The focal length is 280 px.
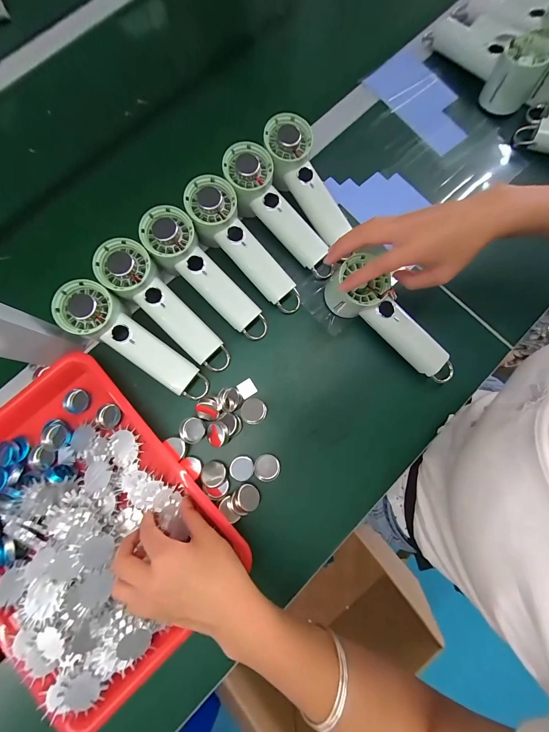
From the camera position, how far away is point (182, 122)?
1026mm

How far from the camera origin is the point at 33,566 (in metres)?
0.297

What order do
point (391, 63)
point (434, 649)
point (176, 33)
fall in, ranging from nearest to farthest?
point (391, 63) < point (434, 649) < point (176, 33)

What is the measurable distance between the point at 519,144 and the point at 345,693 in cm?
73.0

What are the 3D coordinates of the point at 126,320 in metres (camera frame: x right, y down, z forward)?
(-0.180, -0.056, 0.342)

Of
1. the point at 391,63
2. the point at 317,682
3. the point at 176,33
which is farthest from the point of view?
the point at 176,33

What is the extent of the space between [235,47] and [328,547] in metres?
1.101

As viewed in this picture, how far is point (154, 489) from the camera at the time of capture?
0.334m

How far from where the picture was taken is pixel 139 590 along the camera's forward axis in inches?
10.01

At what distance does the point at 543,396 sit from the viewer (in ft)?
0.685

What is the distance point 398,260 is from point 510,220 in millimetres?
111

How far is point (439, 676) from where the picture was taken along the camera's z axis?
23.60 inches

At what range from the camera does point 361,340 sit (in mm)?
381

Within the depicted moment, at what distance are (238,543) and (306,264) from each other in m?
0.353

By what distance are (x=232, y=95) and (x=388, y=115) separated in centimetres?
60.5

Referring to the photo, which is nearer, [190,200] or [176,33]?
[190,200]

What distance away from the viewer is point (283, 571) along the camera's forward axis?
320 millimetres

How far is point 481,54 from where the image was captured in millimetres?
478

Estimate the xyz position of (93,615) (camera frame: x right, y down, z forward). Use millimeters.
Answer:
(-181, 249, 281)

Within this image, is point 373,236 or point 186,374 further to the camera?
point 186,374

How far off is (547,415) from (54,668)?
1.678 ft

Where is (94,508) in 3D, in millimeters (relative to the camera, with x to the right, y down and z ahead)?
(-201, 159, 313)

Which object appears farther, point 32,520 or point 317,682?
point 32,520
